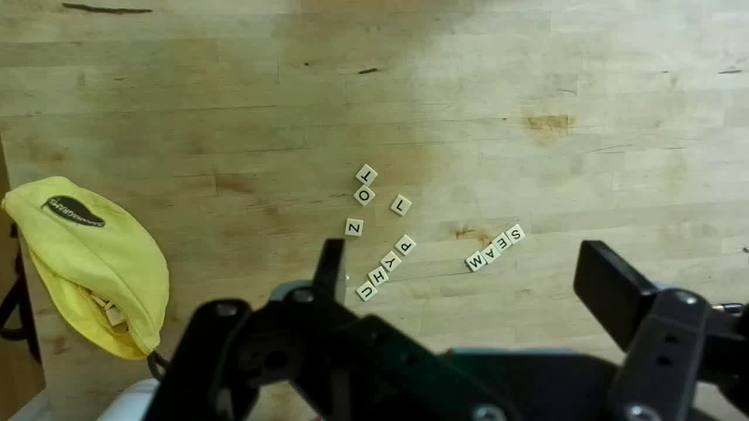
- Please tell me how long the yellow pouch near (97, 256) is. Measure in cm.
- About 20.3 cm.
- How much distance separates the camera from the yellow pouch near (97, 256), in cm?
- About 42.9 cm.
